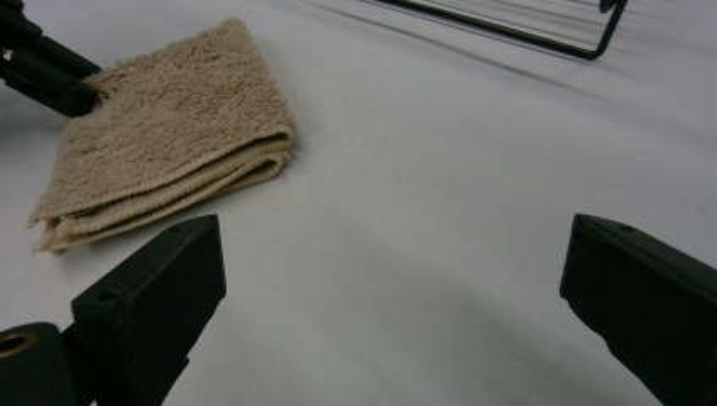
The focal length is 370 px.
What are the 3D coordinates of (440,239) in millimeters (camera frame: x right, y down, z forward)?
(35, 15, 152)

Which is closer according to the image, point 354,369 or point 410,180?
point 354,369

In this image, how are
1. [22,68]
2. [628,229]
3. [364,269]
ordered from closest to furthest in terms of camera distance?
[628,229] → [364,269] → [22,68]

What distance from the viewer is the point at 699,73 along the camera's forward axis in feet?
0.587

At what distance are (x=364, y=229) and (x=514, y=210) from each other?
2.52 inches

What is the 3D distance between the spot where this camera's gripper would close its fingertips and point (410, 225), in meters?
0.048

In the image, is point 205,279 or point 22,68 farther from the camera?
point 22,68

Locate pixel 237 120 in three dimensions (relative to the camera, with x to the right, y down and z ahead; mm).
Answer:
(-64, -44, 195)

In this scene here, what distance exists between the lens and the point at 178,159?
18.0cm

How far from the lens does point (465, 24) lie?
0.232 m

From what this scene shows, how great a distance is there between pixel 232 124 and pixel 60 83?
109mm

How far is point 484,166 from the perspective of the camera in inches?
6.66

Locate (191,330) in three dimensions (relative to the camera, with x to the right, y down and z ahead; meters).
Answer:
(-0.035, 0.027, 0.076)

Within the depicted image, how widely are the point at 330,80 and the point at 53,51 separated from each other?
0.565ft

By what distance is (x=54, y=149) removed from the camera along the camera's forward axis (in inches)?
9.00

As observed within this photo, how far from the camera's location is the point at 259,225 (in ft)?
0.562

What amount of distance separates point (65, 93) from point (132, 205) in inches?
3.87

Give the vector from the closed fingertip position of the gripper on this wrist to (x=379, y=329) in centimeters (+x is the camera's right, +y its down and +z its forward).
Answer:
(-0.1, 3.8, 2.4)

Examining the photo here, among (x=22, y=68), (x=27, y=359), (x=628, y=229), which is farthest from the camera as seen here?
(x=22, y=68)

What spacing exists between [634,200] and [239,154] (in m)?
0.175

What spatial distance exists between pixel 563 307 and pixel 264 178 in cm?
14.1

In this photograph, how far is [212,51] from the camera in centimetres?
23.1

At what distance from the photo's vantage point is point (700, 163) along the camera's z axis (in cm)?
15.2

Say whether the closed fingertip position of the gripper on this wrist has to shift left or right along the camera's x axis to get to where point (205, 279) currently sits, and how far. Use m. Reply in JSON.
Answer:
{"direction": "left", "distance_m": 0.043}

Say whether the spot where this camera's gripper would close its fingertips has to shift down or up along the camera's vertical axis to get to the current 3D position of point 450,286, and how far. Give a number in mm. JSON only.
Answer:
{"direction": "down", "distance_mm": 24}

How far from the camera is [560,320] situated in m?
0.127
